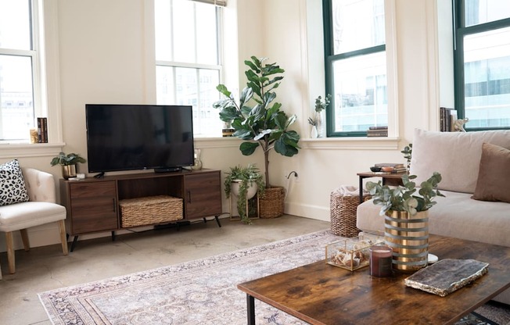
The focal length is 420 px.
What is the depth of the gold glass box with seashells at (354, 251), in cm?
175.6
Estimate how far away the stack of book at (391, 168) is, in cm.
352.0
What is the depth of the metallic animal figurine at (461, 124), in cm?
361.5
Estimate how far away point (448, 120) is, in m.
3.611
